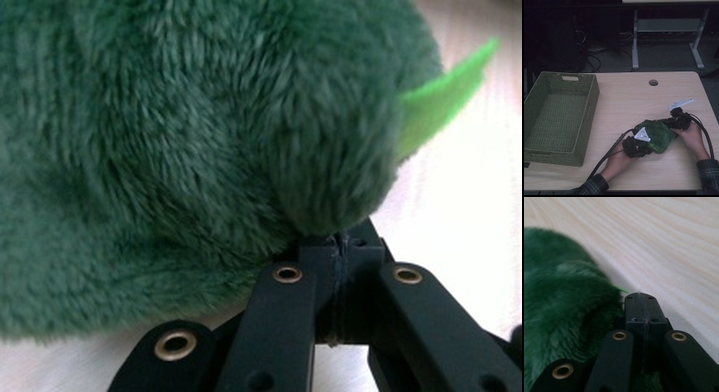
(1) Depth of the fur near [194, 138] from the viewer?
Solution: I'd estimate 3.2 inches.
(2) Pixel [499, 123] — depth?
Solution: Its depth is about 5.6 inches.
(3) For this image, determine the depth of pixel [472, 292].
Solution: I'd say 4.2 inches.
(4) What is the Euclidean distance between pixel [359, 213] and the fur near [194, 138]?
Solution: That's roughly 1.6 inches.
